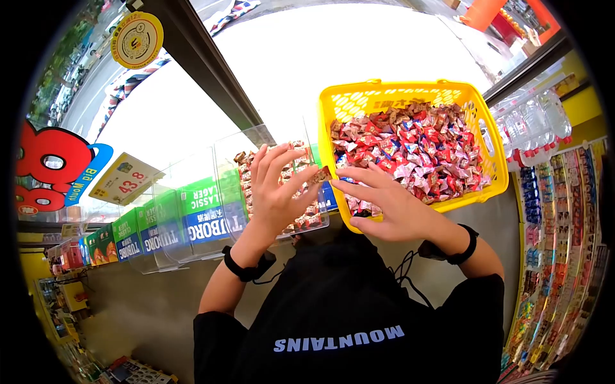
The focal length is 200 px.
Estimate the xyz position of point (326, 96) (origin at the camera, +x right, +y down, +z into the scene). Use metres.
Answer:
(0.024, -0.218, 0.376)

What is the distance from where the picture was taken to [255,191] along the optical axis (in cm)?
29.2

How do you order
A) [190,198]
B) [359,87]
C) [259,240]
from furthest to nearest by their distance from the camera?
1. [190,198]
2. [359,87]
3. [259,240]

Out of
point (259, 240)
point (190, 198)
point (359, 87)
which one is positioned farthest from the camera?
point (190, 198)

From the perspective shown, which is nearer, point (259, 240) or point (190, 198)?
point (259, 240)

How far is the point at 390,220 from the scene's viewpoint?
24.5 cm

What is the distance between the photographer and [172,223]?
60.8 cm

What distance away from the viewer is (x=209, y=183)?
0.616 m

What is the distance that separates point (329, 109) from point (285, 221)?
0.280m

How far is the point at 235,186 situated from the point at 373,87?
484 mm

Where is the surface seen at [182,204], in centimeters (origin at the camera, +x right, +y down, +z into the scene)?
(-48.6, 1.8, 60.7)

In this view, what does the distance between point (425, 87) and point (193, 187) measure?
2.569ft

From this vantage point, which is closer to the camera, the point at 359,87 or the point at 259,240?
the point at 259,240

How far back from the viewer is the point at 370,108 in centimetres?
45.4

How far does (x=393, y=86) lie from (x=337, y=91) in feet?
0.430

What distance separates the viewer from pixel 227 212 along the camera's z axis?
0.594 metres

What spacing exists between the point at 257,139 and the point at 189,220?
0.381 metres

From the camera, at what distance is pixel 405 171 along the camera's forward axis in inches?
15.85

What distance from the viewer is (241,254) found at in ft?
1.038

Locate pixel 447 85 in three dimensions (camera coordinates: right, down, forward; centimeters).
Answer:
(33.9, -29.2, 35.2)

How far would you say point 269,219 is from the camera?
0.292m

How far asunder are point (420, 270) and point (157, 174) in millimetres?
2514
